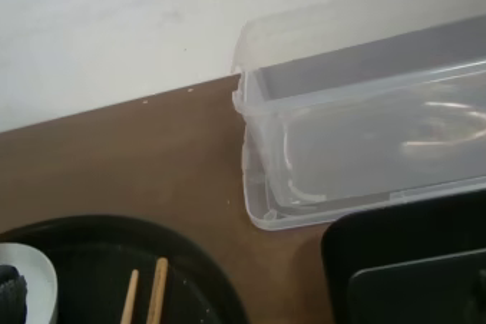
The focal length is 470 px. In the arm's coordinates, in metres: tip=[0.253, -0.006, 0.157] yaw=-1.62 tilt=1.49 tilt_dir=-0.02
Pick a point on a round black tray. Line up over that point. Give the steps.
Round black tray: at (98, 245)
Spot straight below the gripper: below the image
Offset right in the image ≈ -0.167 m
Offset up in the image ≈ 0.214 m
Image right, in the arm's axes = (cos(yaw), sin(yaw)) = (cos(-1.62), sin(-1.62)) = (-0.049, -0.999)
Image up, in the arm's axes = (-sin(yaw), cos(yaw)) = (0.999, -0.049)
Move = offset right × image right + offset up × image up = -0.167 × (-0.049, -0.999) + 0.214 × (0.999, -0.049) = (0.222, 0.156) m
Target = tip + move = (0.253, -0.006) + (0.222, 0.156) = (0.475, 0.150) m
Distance to move = √(0.222² + 0.156²) = 0.271 m
Lined up before the move (within 0.02 m)? 0.271 ≥ 0.02, so no
